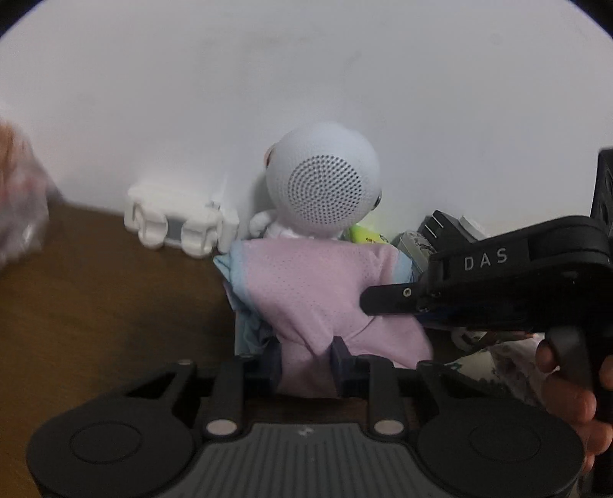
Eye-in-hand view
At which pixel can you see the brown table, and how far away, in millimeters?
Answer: 100,299, 146 mm
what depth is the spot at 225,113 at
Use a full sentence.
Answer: The distance between the lens and the spot at 225,113 is 189 mm.
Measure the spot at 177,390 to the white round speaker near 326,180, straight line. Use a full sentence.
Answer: The direct distance between the spot at 177,390 and the white round speaker near 326,180 works out to 135 mm.
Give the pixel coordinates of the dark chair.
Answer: I can't see the dark chair here.
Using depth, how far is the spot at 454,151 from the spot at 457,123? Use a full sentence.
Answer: The actual distance between the spot at 454,151 and the spot at 457,123 is close to 28 mm.
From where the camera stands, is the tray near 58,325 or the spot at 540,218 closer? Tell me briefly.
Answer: This photo doesn't show any tray.
